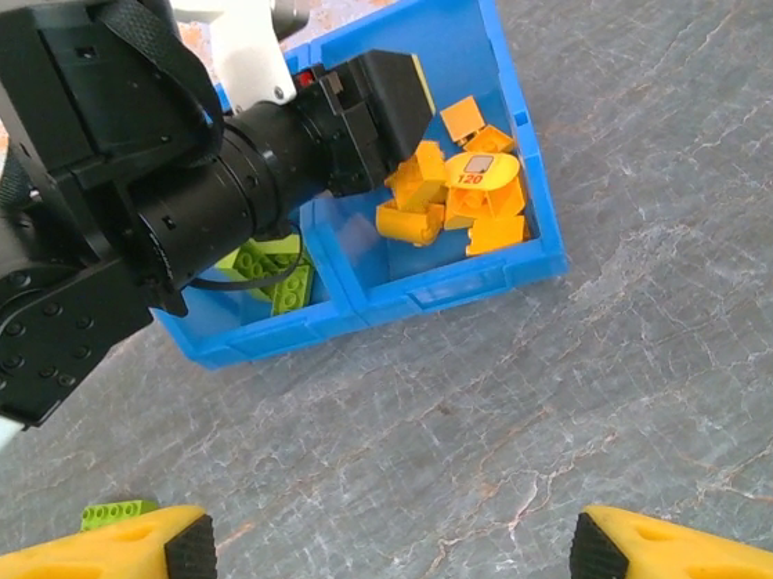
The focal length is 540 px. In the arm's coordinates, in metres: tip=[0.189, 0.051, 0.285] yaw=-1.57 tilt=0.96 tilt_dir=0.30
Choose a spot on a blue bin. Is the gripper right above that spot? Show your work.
Blue bin: at (376, 279)
Going straight down, the gripper lands at: (571, 569)
Gap right in the image ≈ -0.113 m
Gap up in the image ≈ 0.207 m
Image right, in the arm's axes = (cos(yaw), sin(yaw)) = (cos(-1.57), sin(-1.57)) = (0.001, -1.000)
Image up, in the arm's axes = (-sin(yaw), cos(yaw)) = (1.000, 0.001)
Move = gap right × image right + gap up × image up = -0.113 × (0.001, -1.000) + 0.207 × (1.000, 0.001) = (0.207, 0.113) m
Target = tip + move = (0.189, 0.051) + (0.207, 0.113) = (0.396, 0.164) m
Distance to move = √(0.207² + 0.113²) = 0.236 m
Lined up (within 0.02 m)? 0.236 ≥ 0.02, so no
